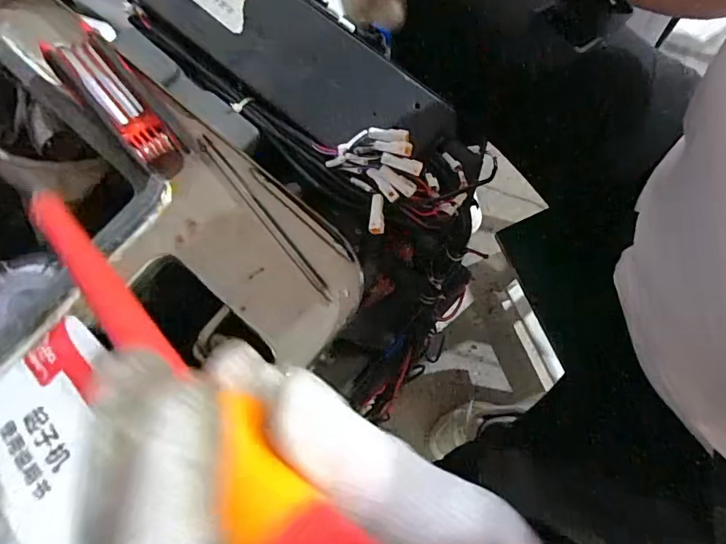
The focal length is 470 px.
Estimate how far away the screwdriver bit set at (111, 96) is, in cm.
31.6
